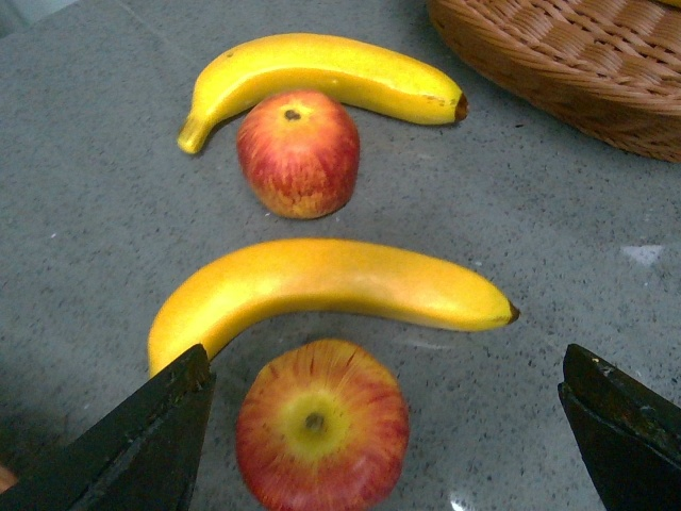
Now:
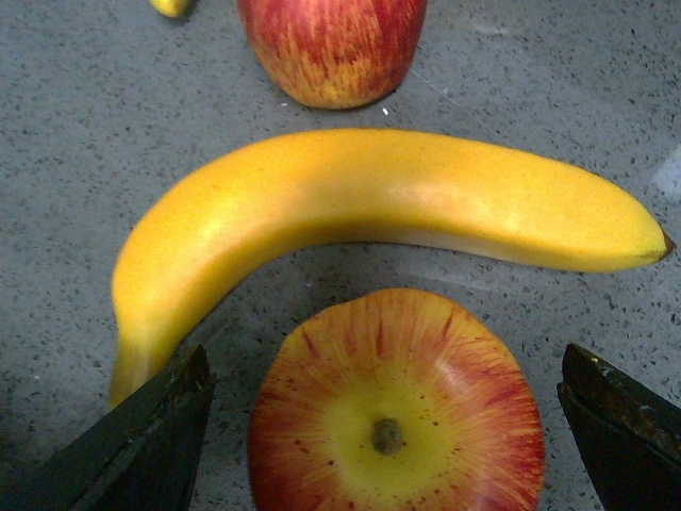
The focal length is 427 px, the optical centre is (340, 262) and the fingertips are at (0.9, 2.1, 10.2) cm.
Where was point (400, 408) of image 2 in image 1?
[322, 405]
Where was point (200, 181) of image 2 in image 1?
[209, 271]
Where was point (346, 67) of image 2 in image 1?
[306, 198]
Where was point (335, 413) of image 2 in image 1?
[286, 409]
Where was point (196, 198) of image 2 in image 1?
[206, 282]
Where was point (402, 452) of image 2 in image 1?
[322, 430]
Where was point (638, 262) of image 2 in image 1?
[495, 324]
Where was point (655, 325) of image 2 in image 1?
[518, 367]
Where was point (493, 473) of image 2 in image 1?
[369, 439]
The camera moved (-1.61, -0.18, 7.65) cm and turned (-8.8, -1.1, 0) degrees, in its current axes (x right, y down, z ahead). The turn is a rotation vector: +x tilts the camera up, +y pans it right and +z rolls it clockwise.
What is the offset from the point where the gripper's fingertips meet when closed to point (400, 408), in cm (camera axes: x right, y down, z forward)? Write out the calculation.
Same point in image 1: (322, 405)
Lens distortion: small
With the camera's turn undone = (322, 405) rotated by (8.8, 1.1, 0) degrees = (331, 335)
Disparity in y = 335 - 408 = -73 px
Pixels from centre = 335 - 262 = 73 px
Depth = (focal length · move down - pixels from centre · move ahead) / disparity = (427 · (-0.18) - 73 · 7.65) / (-73) = (-76.86 - 558.45) / (-73) = -635.31 / (-73) = 8.7 cm
Right of the camera = (x - centre x) · depth / focal length = (400 - 340) · 8.7 / 427 = 1.2 cm
Down from the camera = (y - centre y) · depth / focal length = (408 - 262) · 8.7 / 427 = 3.0 cm
From the fingertips = (right, down, depth) - fingertips = (1.2, 3.0, 8.7) - (0.9, 2.1, 10.2) = (0.3, 0.9, -1.5) cm
Between the fingers? yes
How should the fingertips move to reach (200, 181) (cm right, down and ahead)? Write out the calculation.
Same point in image 1: (209, 271)
Lens distortion: small
With the camera's turn undone = (209, 271) rotated by (8.8, 1.1, 0) degrees = (217, 205)
Disparity in y = 205 - 181 = 24 px
Pixels from centre = 205 - 262 = -57 px
Depth = (focal length · move down - pixels from centre · move ahead) / disparity = (427 · (-0.18) - (-57) · 7.65) / 24 = (-76.86 - (-436.05)) / 24 = 359.19 / 24 = 15.0 cm
Right of the camera = (x - centre x) · depth / focal length = (200 - 340) · 15.0 / 427 = -4.9 cm
Down from the camera = (y - centre y) · depth / focal length = (181 - 262) · 15.0 / 427 = -2.8 cm
From the fingertips = (right, down, depth) - fingertips = (-4.9, -2.8, 15.0) - (0.9, 2.1, 10.2) = (-5.8, -4.9, 4.8) cm
Between the fingers? no
